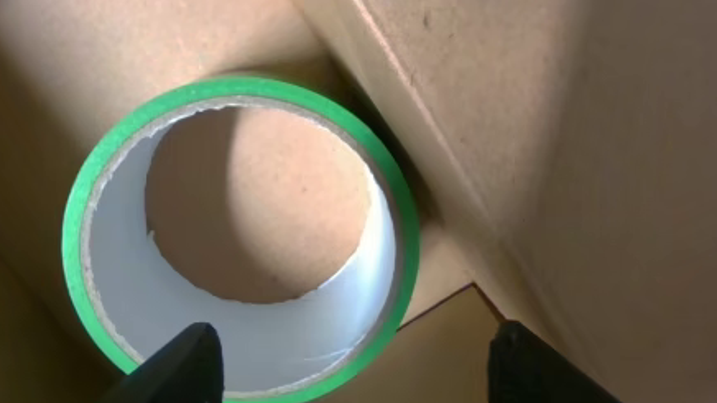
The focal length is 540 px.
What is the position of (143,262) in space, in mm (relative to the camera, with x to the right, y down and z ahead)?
(-68, 19, 168)

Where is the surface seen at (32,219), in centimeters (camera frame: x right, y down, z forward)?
(-10.7, 0.6, 17.4)

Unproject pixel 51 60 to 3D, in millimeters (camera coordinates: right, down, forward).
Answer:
(-95, -44, 160)

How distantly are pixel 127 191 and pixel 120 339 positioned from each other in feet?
0.138

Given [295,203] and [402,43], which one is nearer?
[402,43]

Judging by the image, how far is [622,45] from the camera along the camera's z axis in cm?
8.9

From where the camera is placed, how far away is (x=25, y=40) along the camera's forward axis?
0.158 meters

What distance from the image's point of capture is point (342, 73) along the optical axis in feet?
0.514

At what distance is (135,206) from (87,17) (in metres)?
0.060

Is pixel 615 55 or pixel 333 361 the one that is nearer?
pixel 615 55

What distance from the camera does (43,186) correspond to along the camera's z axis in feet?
0.561

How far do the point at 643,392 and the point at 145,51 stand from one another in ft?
0.516

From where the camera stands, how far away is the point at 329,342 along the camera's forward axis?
0.158 meters

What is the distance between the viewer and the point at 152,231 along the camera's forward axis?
0.178m

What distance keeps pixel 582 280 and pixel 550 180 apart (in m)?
0.020

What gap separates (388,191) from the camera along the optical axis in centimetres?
13.3

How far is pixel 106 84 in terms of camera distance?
0.164 meters

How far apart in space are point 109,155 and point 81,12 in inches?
2.61

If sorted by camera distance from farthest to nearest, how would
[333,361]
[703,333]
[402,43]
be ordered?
[333,361] → [703,333] → [402,43]

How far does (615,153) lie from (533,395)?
0.145ft

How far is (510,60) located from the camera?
8.4 centimetres

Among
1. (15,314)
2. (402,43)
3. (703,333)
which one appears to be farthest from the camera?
(15,314)
